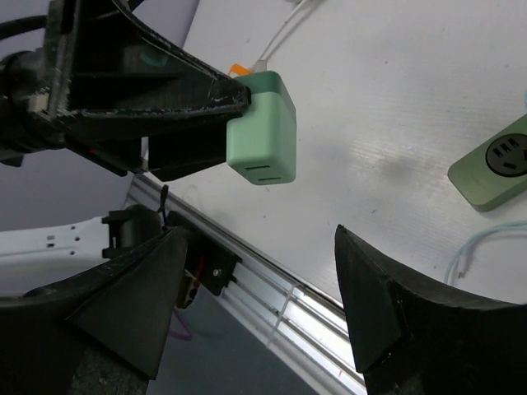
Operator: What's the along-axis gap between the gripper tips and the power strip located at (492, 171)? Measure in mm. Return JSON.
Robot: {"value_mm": 107}
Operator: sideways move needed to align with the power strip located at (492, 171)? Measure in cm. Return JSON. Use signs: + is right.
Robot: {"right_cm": 19.1}
